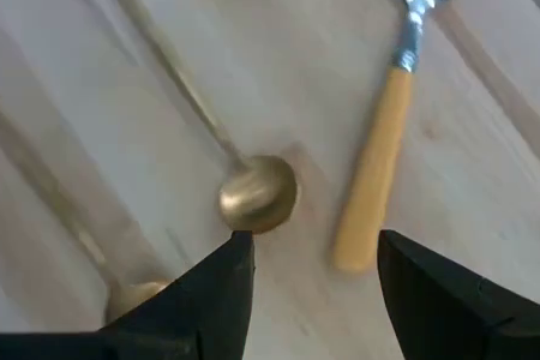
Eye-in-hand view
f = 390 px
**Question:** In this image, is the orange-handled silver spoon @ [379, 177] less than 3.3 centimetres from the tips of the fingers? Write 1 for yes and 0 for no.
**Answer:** 0

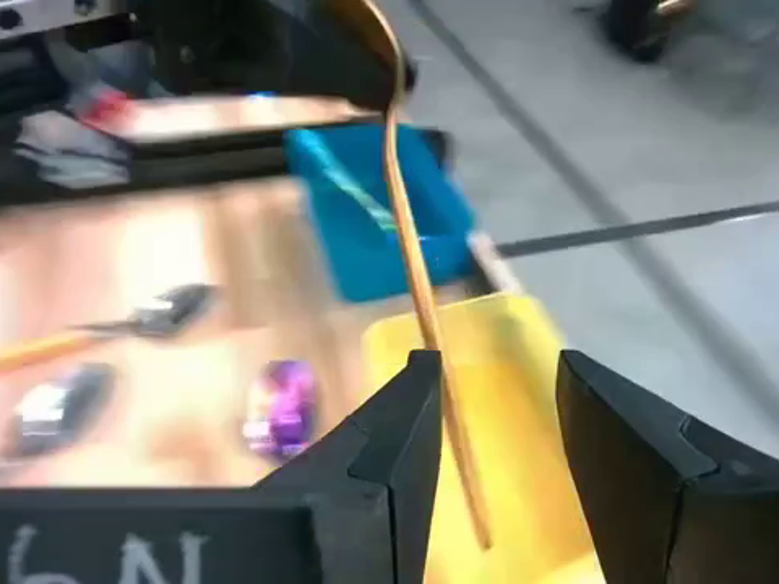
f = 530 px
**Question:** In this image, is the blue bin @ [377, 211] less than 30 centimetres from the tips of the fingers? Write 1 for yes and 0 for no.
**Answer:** 0

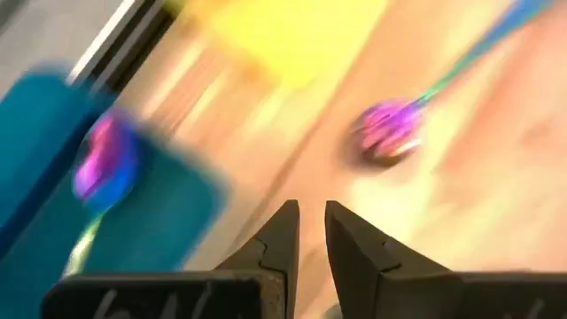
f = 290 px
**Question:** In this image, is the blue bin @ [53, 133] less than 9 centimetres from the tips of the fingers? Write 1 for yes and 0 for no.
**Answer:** 0

